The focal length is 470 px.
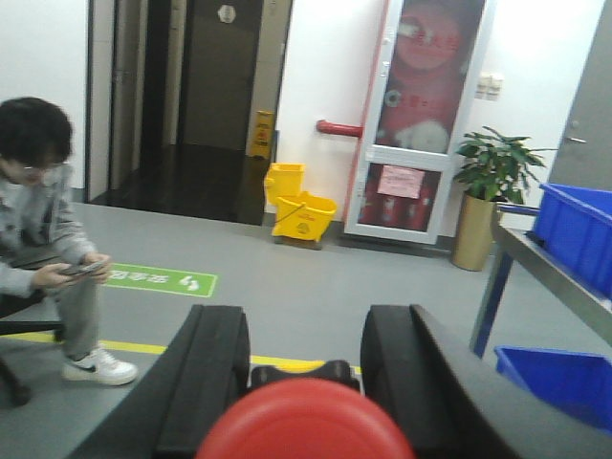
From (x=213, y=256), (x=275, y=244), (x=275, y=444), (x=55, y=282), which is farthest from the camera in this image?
(x=275, y=244)

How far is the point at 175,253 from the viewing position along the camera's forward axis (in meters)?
2.929

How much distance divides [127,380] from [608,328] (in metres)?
1.550

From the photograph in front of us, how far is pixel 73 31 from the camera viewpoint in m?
3.155

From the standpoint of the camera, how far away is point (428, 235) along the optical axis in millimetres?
3468

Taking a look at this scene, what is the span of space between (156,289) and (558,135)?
293.8 centimetres

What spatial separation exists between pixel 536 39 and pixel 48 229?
10.411ft

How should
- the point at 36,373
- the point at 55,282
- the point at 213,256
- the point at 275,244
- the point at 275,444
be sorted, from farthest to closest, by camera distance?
the point at 275,244, the point at 213,256, the point at 36,373, the point at 55,282, the point at 275,444

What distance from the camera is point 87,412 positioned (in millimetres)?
1616

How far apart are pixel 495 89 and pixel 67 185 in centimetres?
283.0

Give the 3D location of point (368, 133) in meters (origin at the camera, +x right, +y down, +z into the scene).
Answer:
(0.431, -0.547, 3.213)

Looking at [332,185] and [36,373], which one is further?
[332,185]

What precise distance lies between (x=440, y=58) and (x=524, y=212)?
1992 mm

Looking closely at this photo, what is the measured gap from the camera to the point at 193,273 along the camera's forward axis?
271.0cm

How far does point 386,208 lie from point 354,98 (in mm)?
814

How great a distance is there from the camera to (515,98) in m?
3.349

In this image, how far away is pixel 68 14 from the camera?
312.7cm

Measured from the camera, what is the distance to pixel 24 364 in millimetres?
1802

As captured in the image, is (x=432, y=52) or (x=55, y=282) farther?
(x=432, y=52)

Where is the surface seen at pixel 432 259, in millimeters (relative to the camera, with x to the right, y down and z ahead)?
(939, 336, 3497)

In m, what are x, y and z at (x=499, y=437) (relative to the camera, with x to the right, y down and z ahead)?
(0.028, 0.032, 0.069)

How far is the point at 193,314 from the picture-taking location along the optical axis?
12.0 cm
